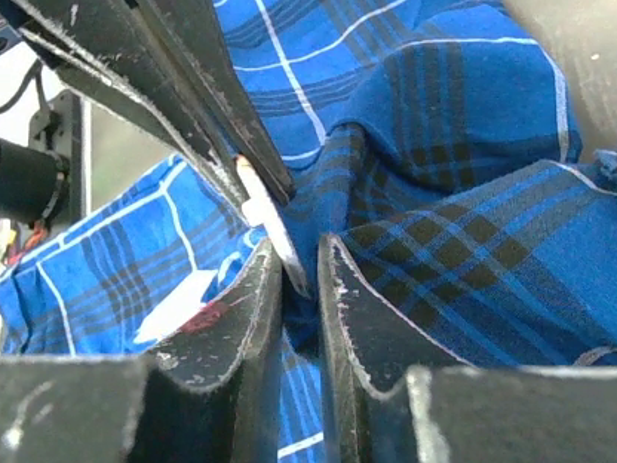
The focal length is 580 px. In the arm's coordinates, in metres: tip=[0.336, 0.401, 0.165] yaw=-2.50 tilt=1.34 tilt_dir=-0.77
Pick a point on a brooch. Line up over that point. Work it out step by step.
Brooch: at (267, 205)
Spot straight below the gripper: (304, 247)
Gap right in the picture ≈ 0.002 m
Gap up in the picture ≈ 0.006 m
Picture right, in the arm's axes = (cos(yaw), sin(yaw)) = (cos(-2.50), sin(-2.50)) = (-0.801, -0.598)
Picture up, in the arm's axes = (-sin(yaw), cos(yaw)) = (0.598, -0.801)
Move = gap right × picture right + gap up × picture up = 0.002 × (-0.801, -0.598) + 0.006 × (0.598, -0.801) = (0.002, -0.006) m
Target = tip + move = (0.336, 0.401) + (0.002, -0.006) = (0.338, 0.395) m
Distance to move = √(0.002² + (-0.006)²) = 0.006 m
Lined up before moving (within 0.02 m)? 0.006 < 0.02, so yes
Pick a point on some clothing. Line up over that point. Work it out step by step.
Clothing: at (438, 238)
Spot straight below the gripper: (304, 247)
Gap right in the picture ≈ 0.029 m
Gap up in the picture ≈ 0.002 m
Picture right, in the arm's axes = (cos(yaw), sin(yaw)) = (cos(-2.50), sin(-2.50)) = (-0.801, -0.598)
Picture up, in the arm's axes = (-sin(yaw), cos(yaw)) = (0.598, -0.801)
Move = gap right × picture right + gap up × picture up = 0.029 × (-0.801, -0.598) + 0.002 × (0.598, -0.801) = (-0.022, -0.019) m
Target = tip + move = (0.336, 0.401) + (-0.022, -0.019) = (0.314, 0.382) m
Distance to move = √((-0.022)² + (-0.019)²) = 0.029 m
Lined up before moving (within 0.02 m)? 0.029 ≥ 0.02, so no
